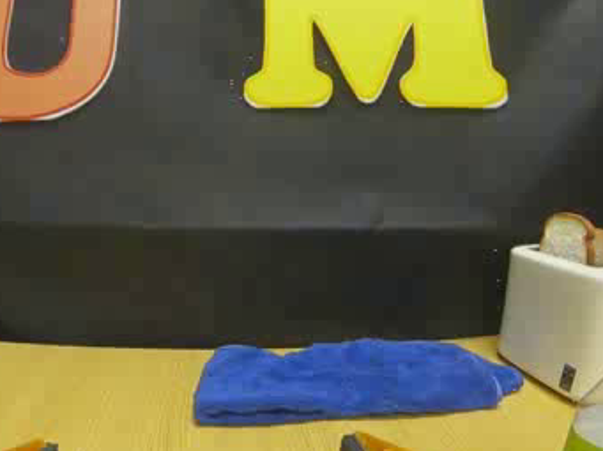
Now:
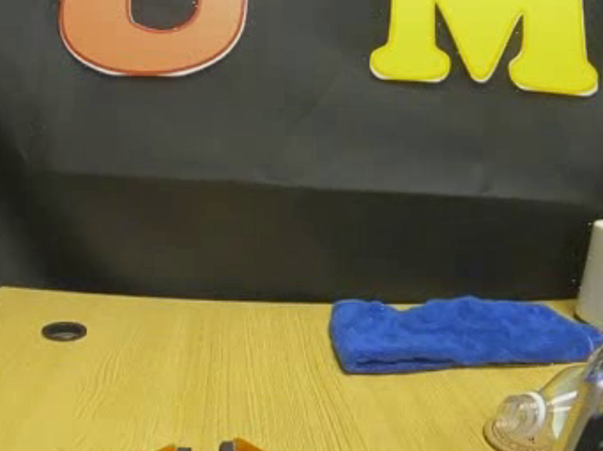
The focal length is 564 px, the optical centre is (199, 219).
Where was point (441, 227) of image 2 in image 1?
[332, 262]
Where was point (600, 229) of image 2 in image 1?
[517, 255]
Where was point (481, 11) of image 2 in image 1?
[365, 25]
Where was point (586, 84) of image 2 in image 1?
[492, 94]
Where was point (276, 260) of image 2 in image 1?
[157, 303]
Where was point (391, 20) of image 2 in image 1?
[266, 44]
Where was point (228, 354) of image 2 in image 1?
[82, 402]
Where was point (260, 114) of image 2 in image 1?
[131, 152]
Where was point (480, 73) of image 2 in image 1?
[367, 93]
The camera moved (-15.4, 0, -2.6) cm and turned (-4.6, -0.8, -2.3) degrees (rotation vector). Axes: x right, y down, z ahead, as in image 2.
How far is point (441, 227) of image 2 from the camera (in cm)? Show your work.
In image 1: (332, 262)
Lens distortion: too large to triangulate
Depth by eye ≈ 72.2 cm
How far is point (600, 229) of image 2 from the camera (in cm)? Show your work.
In image 1: (517, 255)
Lens distortion: too large to triangulate
Depth by eye ≈ 62.4 cm
